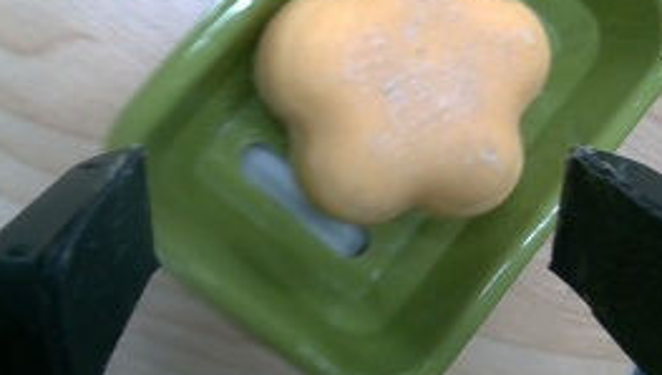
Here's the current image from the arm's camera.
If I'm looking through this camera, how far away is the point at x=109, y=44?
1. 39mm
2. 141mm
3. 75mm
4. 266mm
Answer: 2
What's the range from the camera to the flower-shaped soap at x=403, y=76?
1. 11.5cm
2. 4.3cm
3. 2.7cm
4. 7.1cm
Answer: 1
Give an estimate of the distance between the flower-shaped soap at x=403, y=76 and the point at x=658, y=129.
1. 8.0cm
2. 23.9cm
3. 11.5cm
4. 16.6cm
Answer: 3
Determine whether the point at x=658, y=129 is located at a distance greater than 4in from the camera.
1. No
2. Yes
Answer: 2
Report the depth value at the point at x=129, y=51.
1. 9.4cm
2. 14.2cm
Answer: 2
